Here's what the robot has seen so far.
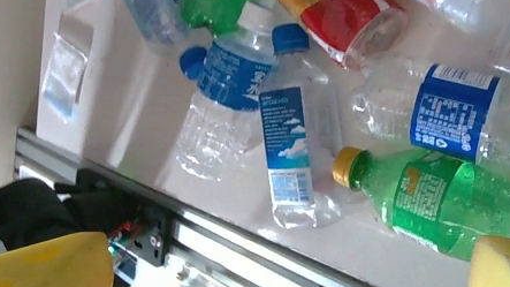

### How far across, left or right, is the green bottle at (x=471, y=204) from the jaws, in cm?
right by 10.8

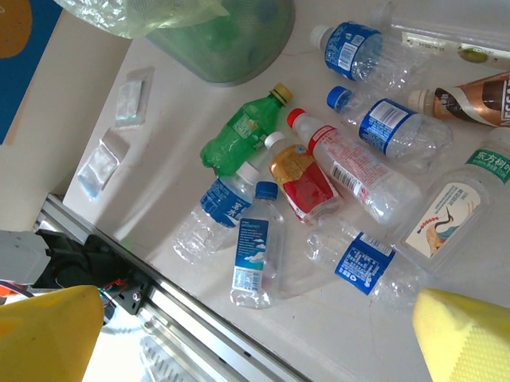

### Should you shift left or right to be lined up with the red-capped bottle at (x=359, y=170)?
right

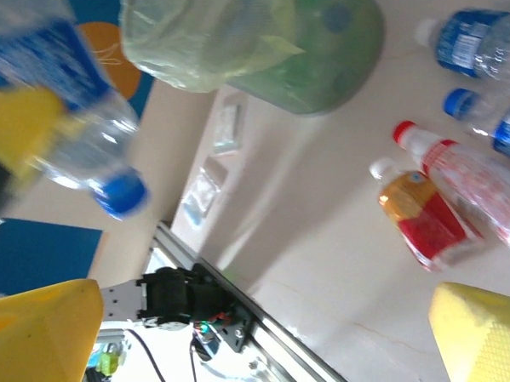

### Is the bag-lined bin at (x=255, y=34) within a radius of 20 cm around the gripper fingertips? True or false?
false

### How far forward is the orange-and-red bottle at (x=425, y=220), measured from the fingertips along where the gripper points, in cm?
20.0

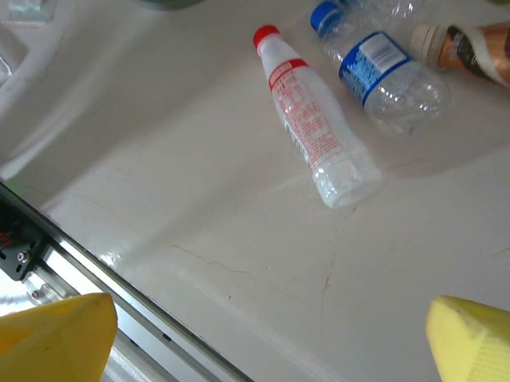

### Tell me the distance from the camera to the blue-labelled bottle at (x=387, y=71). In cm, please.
26.9

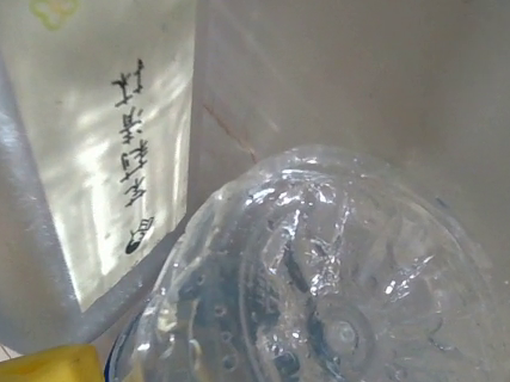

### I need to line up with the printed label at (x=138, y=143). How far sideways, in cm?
left by 2.7

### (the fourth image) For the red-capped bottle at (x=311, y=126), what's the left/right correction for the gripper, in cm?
right by 3.5

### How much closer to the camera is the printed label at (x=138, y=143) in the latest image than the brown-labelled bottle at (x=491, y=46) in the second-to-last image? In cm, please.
18.7

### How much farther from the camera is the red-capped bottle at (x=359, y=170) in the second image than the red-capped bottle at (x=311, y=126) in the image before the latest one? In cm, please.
6.4

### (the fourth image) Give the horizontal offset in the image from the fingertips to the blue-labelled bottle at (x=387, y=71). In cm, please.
right by 9.5

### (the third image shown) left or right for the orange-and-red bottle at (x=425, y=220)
right

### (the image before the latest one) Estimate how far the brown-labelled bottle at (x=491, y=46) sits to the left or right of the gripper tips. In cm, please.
right by 17.6

